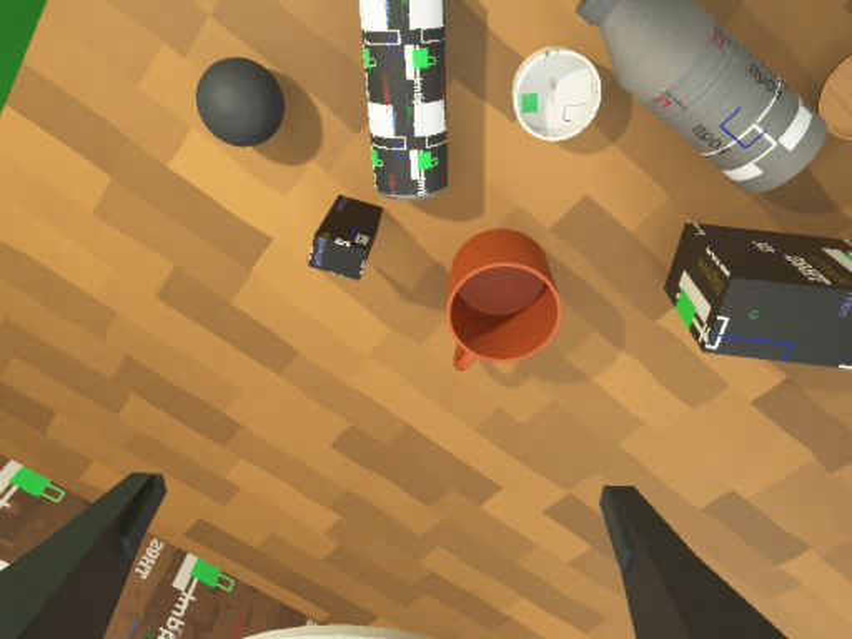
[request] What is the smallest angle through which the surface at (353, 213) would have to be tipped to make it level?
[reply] 90°.
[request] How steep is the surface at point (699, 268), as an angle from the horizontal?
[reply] 90°.
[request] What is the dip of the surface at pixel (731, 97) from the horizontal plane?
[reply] 5°.
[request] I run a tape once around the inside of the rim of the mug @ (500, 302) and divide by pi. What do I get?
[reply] 7.8 centimetres.
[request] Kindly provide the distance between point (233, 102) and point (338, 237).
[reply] 10.7 centimetres.
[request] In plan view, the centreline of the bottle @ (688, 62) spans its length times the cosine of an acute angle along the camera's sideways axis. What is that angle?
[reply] 35°.
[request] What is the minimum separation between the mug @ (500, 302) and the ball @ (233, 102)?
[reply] 16.2 centimetres.
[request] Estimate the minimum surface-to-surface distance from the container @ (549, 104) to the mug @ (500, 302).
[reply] 7.8 centimetres.
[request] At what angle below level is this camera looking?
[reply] 60°.
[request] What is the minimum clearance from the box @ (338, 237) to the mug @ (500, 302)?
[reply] 6.5 centimetres.
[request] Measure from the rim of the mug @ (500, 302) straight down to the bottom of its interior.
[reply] 6.5 centimetres.
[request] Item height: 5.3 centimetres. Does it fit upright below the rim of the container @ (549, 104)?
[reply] No.
